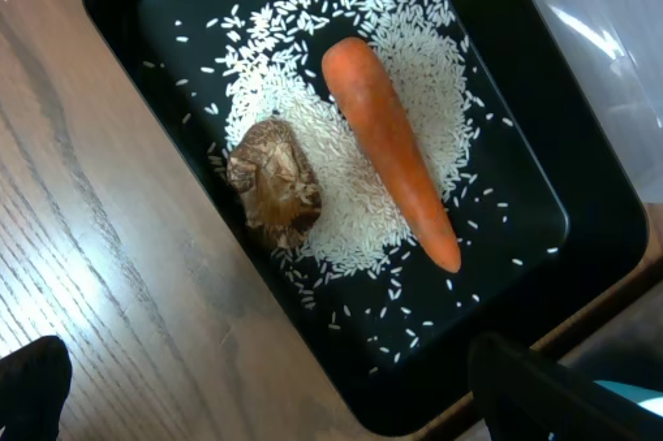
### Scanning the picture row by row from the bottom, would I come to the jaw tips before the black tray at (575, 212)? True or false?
true

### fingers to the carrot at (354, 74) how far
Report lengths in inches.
approx. 6.1 inches

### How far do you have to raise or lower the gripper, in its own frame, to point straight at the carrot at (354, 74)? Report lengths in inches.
up: 1.6 inches

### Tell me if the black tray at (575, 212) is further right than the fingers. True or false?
true

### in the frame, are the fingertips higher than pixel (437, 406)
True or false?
true

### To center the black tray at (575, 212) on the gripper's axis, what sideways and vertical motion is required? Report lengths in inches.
right: 7.2 inches, down: 1.6 inches

